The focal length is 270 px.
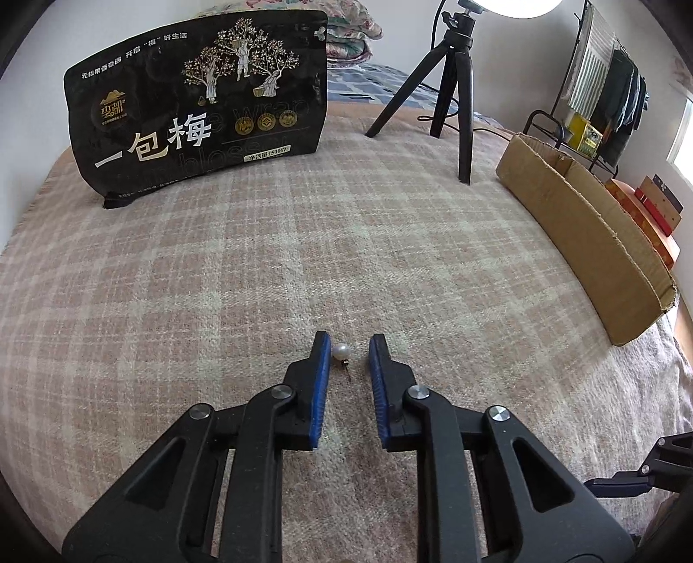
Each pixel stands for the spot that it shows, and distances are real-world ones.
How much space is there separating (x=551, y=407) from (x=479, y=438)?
0.335 feet

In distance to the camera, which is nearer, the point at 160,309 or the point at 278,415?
the point at 278,415

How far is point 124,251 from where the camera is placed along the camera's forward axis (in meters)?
0.140

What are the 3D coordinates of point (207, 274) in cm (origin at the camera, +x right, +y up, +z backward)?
(-8.2, 0.0, -14.1)

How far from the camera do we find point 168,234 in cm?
15.6

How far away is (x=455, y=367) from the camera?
125 millimetres

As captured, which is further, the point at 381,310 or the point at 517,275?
the point at 517,275

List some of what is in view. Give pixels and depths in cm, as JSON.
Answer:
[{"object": "small white pearl earring", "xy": [341, 351], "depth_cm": 12.3}]

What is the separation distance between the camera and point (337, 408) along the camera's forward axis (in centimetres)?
10.7

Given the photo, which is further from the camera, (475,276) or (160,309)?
(475,276)

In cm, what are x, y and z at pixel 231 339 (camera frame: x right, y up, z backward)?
(-5.7, -3.2, -12.0)

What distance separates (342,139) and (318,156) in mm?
56

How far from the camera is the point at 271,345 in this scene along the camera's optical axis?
121 mm

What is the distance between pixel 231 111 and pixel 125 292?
0.162 metres

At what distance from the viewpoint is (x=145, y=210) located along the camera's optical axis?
0.554 ft

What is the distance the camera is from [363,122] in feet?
1.083

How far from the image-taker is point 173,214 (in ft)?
0.554

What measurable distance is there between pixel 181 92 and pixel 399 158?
0.224 meters
